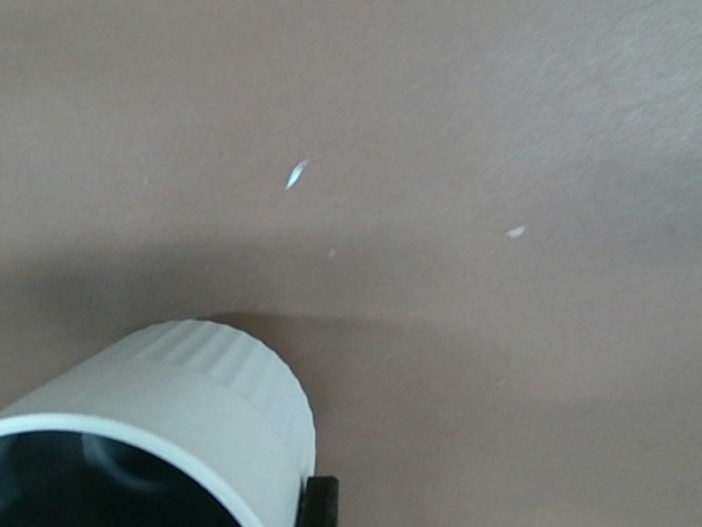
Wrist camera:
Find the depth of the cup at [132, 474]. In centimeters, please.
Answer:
~20.3 cm
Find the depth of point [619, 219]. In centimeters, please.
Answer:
~19.8 cm
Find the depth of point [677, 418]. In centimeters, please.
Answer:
~20.4 cm
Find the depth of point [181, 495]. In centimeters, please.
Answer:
~20.3 cm
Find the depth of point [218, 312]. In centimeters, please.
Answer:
~21.1 cm
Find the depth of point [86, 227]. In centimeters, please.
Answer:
~21.1 cm
